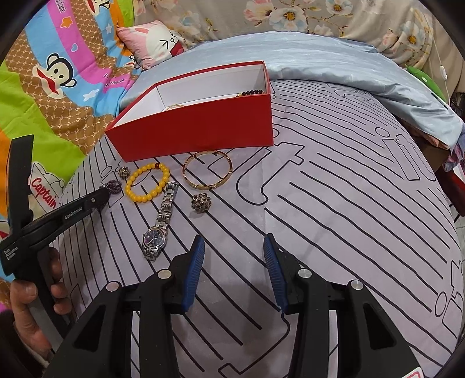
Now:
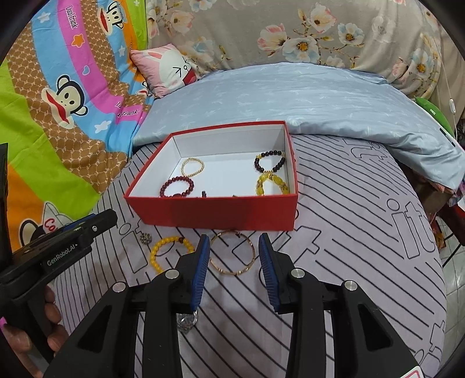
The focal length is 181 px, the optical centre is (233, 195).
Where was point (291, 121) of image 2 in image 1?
[272, 67]
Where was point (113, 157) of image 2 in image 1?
[101, 121]
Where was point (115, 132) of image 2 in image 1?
[103, 99]
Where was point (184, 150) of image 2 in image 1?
[168, 99]
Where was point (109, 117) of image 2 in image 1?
[97, 86]
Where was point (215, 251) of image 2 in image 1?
[190, 170]
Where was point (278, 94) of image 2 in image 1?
[262, 52]
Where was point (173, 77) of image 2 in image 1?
[160, 49]
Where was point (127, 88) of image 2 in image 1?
[114, 61]
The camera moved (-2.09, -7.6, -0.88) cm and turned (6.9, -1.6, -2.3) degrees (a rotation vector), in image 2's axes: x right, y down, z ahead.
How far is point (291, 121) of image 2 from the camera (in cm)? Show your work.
Same point in image 1: (272, 67)
Lens distortion: too large to triangulate
Depth ≈ 35.3 cm
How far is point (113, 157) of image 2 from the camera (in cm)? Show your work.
Same point in image 1: (101, 121)
Lens distortion: too large to triangulate
Depth ≈ 44.7 cm
